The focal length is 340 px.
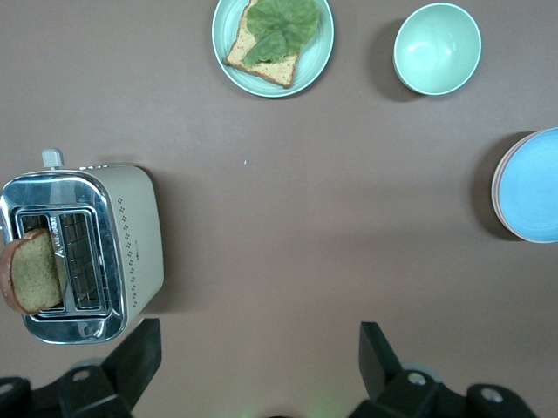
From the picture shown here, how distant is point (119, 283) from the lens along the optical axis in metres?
0.467

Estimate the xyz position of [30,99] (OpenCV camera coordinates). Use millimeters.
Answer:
(-443, -200, 591)

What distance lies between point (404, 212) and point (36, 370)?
799 millimetres

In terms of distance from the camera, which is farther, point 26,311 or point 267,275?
point 267,275

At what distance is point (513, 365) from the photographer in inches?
26.64

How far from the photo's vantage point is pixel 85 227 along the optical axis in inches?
18.58

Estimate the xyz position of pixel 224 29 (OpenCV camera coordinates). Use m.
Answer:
(-0.095, -0.306, 0.558)

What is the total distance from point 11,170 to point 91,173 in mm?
288

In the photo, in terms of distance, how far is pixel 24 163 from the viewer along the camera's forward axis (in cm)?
61.2

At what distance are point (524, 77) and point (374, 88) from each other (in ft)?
0.848

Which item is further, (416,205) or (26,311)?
(416,205)

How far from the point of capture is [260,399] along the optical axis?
0.697 metres

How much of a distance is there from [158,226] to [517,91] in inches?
26.53

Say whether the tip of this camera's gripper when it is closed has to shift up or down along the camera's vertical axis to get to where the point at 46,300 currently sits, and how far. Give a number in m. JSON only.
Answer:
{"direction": "down", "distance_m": 0.059}

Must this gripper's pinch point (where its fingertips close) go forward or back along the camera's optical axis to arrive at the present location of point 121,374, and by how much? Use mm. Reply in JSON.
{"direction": "back", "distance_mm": 48}

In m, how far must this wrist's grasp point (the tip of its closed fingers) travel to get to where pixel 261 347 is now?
0.553

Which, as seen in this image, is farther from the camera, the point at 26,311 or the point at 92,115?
the point at 92,115

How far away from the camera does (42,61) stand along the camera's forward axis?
0.580 meters

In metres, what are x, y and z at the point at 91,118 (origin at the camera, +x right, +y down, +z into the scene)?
(-0.339, -0.167, 0.597)

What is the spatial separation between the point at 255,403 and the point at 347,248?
381mm

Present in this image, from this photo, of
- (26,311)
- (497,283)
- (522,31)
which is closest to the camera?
(26,311)

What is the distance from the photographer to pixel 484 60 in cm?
57.4

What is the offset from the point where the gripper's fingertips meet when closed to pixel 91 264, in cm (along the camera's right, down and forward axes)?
(-26.1, 1.2, 31.5)

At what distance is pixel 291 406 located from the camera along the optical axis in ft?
2.295

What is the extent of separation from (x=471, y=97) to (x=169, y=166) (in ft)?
1.796

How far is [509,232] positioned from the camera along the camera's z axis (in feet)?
2.060

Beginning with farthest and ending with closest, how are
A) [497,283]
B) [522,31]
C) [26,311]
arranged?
1. [497,283]
2. [522,31]
3. [26,311]
